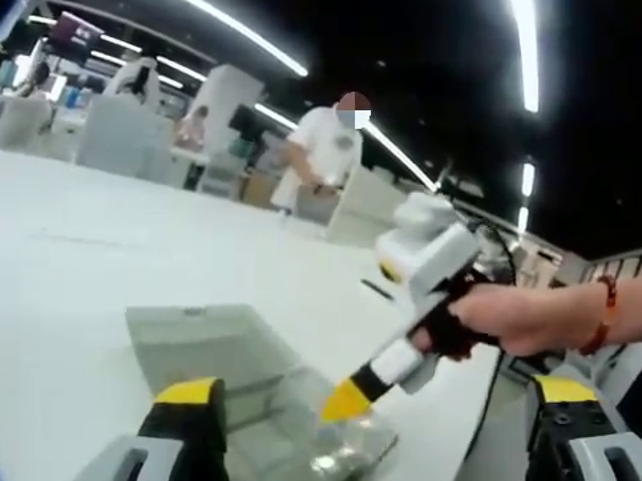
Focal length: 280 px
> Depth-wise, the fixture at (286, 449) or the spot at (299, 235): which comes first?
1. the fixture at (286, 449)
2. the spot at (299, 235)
1
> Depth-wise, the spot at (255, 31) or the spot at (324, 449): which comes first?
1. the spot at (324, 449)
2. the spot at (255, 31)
1
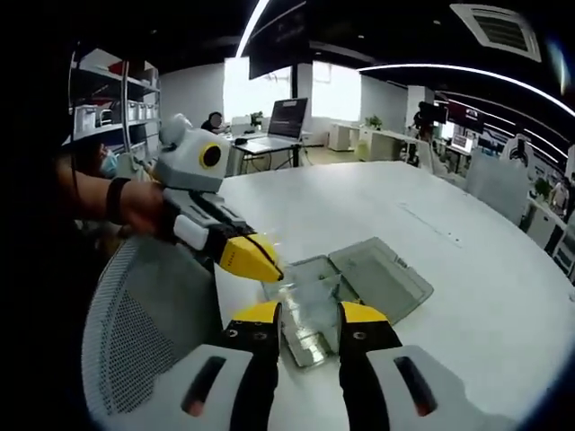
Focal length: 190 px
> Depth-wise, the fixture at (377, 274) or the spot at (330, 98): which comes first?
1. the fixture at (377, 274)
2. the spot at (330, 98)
1
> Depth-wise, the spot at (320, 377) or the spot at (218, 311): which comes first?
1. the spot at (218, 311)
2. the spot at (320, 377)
2
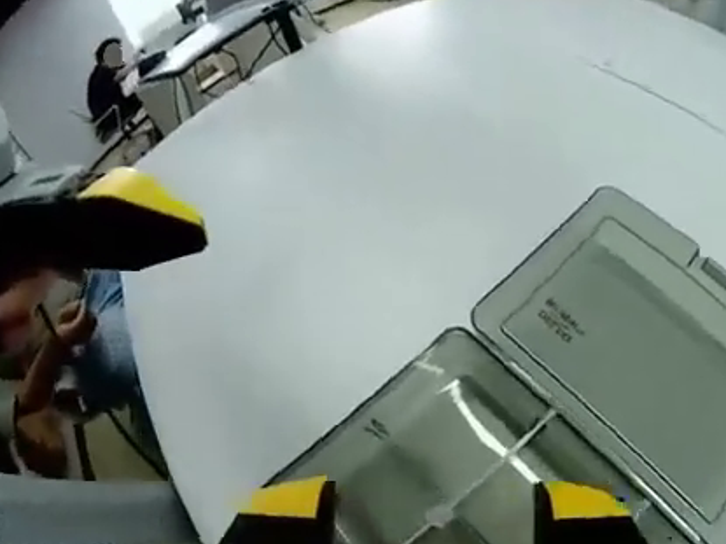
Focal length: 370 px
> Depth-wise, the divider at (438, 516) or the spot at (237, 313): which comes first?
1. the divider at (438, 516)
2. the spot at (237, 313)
1
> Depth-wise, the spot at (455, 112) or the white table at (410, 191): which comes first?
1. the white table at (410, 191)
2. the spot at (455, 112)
1
